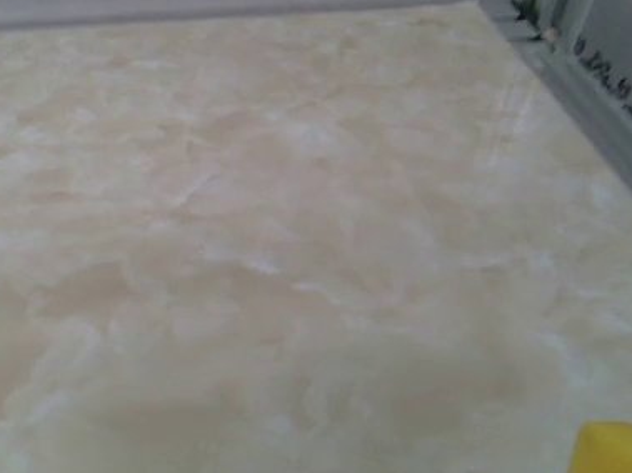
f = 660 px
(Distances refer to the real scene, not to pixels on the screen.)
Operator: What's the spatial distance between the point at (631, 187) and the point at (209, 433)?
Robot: 322 mm
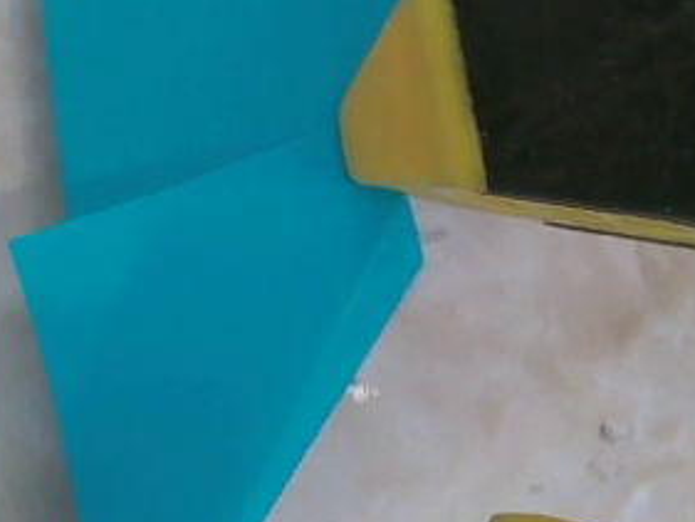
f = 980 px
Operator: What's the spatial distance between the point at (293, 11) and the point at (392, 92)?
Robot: 54 mm
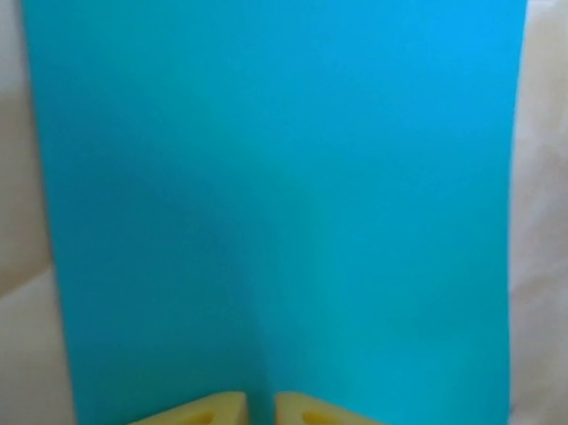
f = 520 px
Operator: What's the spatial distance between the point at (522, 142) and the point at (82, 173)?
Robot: 93 mm
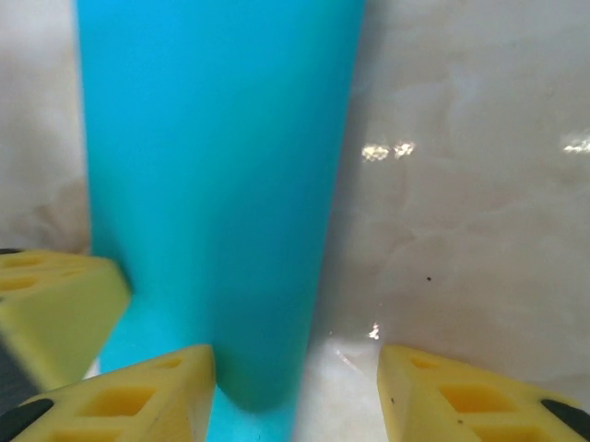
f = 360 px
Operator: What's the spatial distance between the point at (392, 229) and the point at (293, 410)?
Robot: 64 mm
